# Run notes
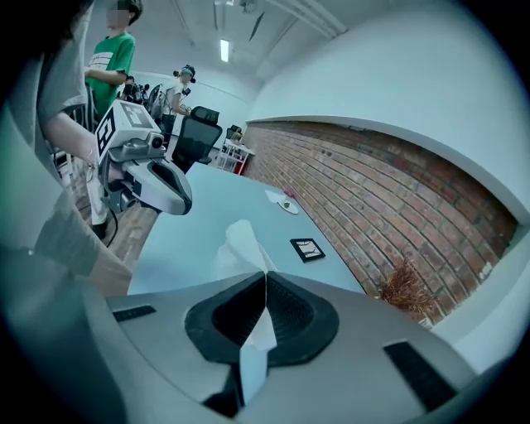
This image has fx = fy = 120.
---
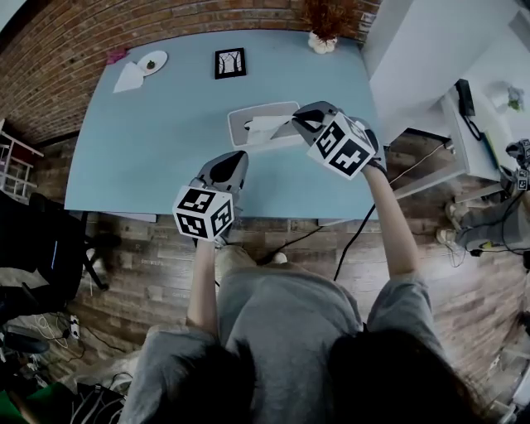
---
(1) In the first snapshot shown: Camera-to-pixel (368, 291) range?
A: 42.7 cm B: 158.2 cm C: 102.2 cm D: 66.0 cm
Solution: A
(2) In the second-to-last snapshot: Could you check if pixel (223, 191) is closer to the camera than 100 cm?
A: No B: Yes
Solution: B
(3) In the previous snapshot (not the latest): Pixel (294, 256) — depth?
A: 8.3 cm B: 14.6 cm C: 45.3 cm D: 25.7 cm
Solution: C
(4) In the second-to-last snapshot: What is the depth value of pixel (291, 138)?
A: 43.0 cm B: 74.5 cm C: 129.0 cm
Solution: C
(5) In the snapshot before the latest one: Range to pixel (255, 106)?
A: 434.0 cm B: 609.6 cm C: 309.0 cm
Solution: C
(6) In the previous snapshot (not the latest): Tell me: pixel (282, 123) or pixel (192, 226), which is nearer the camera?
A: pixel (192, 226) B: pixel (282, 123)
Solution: A
